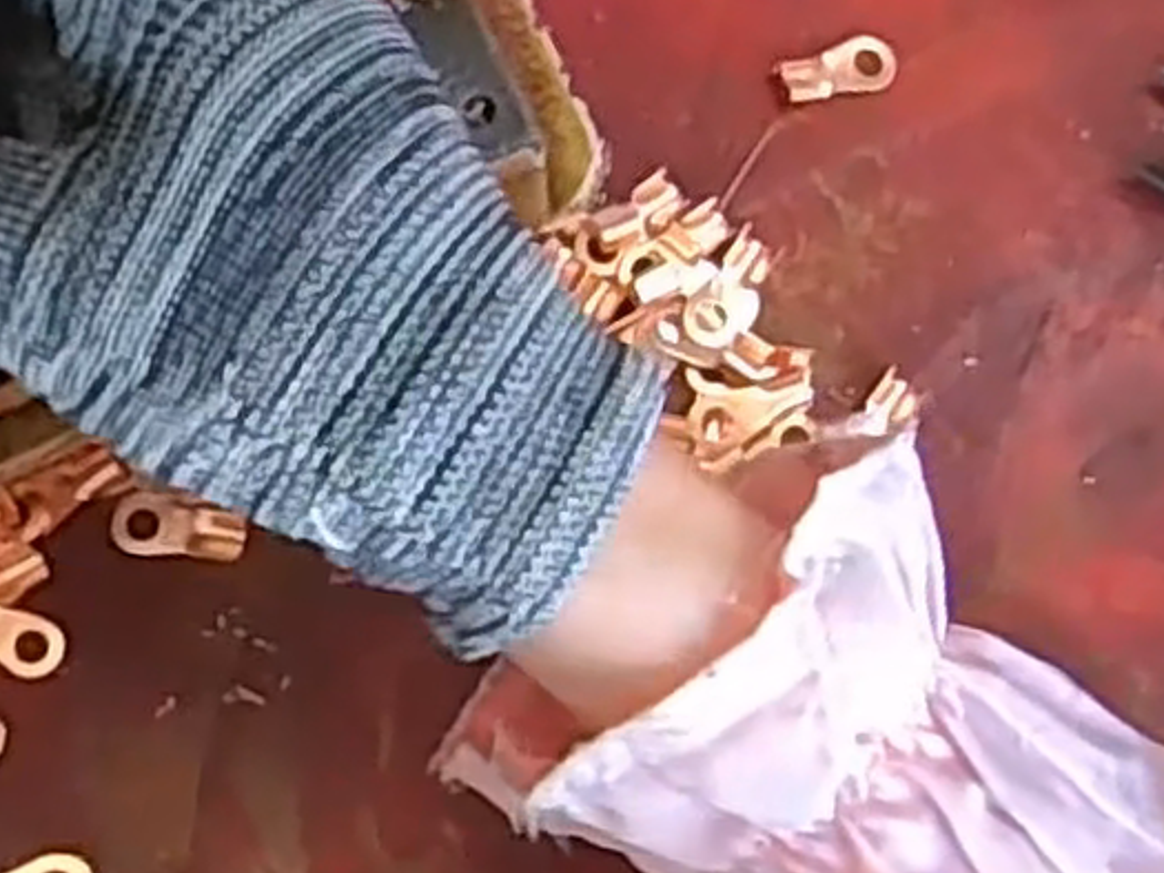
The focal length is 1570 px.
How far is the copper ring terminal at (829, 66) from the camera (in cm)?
32.3
